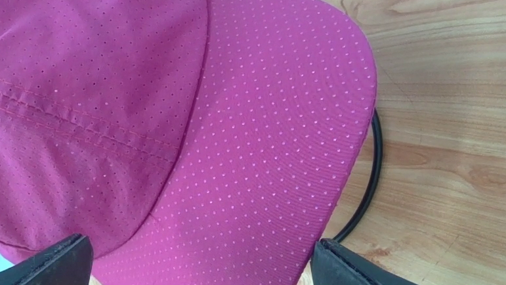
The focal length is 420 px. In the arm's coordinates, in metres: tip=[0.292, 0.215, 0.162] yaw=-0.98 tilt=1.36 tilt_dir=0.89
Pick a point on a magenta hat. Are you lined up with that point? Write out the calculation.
Magenta hat: pixel (110, 130)
Spot straight below the gripper: (419, 278)
Gap right in the picture ≈ -0.025 m
Gap up in the picture ≈ 0.048 m
Picture right, in the arm's axes = (cos(yaw), sin(yaw)) = (cos(-0.98), sin(-0.98)) = (0.557, -0.830)
Picture up, in the arm's axes = (-sin(yaw), cos(yaw)) = (0.830, 0.557)
Move = gap right * picture right + gap up * picture up = -0.025 * (0.557, -0.830) + 0.048 * (0.830, 0.557) = (0.026, 0.047) m
Target = tip + move = (0.292, 0.215) + (0.026, 0.047) = (0.318, 0.262) m
Distance to move = sqrt(0.026^2 + 0.047^2) = 0.054 m
Lined up (within 0.02 m)? 0.054 >= 0.02, so no
